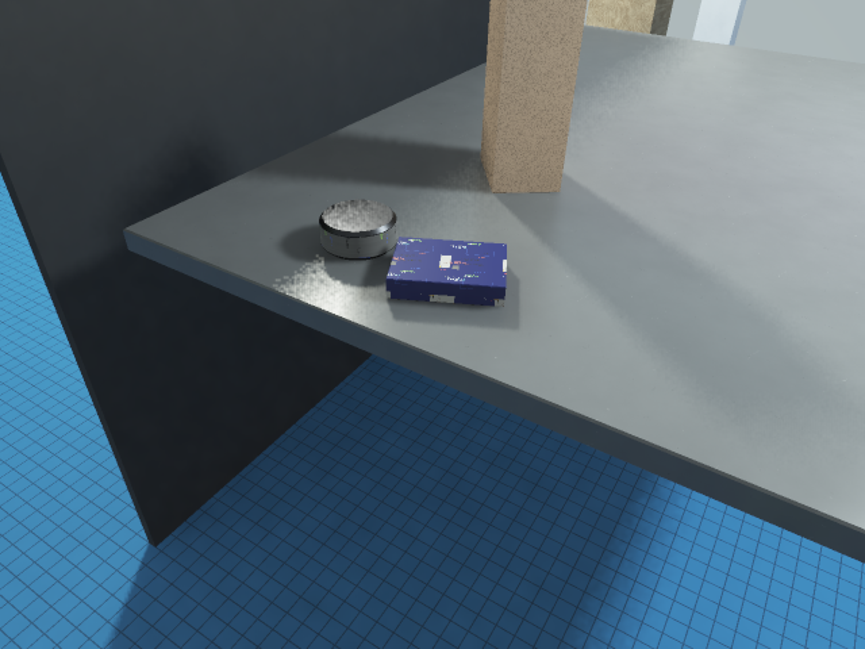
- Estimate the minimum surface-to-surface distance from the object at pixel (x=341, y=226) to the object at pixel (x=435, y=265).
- Roughly 1.0 centimeters
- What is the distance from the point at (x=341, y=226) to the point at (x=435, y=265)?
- Roughly 11.7 centimeters
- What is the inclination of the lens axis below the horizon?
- Roughly 36 deg
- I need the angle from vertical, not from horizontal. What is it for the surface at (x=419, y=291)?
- Roughly 0 deg
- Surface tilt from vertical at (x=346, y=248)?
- Roughly 0 deg
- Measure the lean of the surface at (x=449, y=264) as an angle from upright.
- Roughly 90 deg
